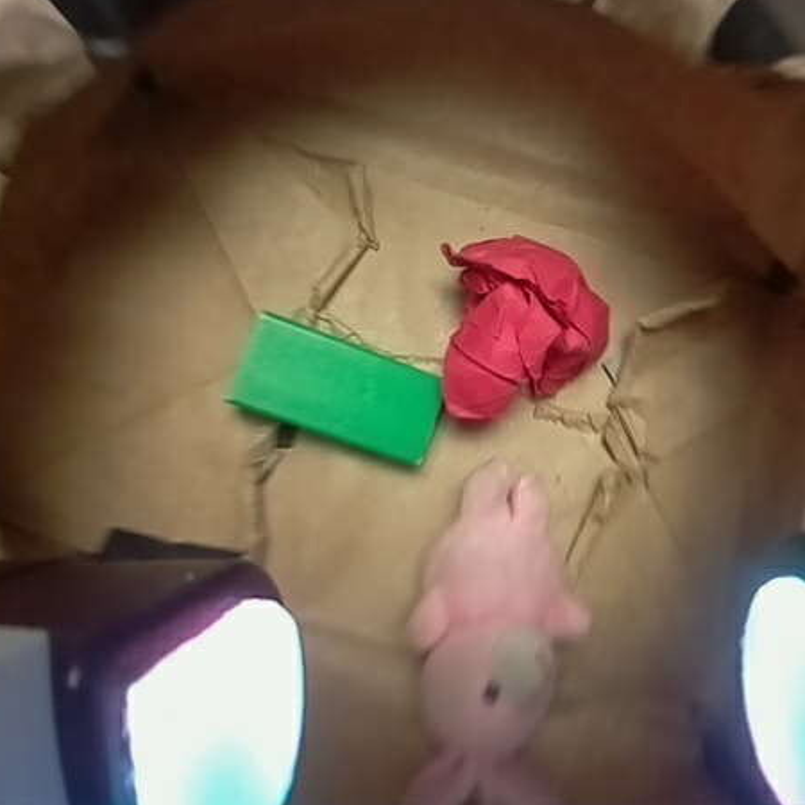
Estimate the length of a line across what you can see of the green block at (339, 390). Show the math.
Physical size ≈ 3.1 cm
Edge pixels: (323, 437), (356, 344)
Size in the image = sqrt((356 - 323)^2 + (437 - 344)^2) = 99 px
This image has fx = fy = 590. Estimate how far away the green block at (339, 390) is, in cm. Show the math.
Depth = focal length * physical size / size in the image = 590 * 3.1 / 99 = 18.5 cm
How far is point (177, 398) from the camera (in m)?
0.194
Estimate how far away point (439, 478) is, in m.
0.196
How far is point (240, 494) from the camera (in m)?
0.189
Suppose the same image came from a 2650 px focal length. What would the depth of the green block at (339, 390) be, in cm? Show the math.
Depth = focal length * physical size / size in the image = 2650 * 3.1 / 99 = 83.0 cm
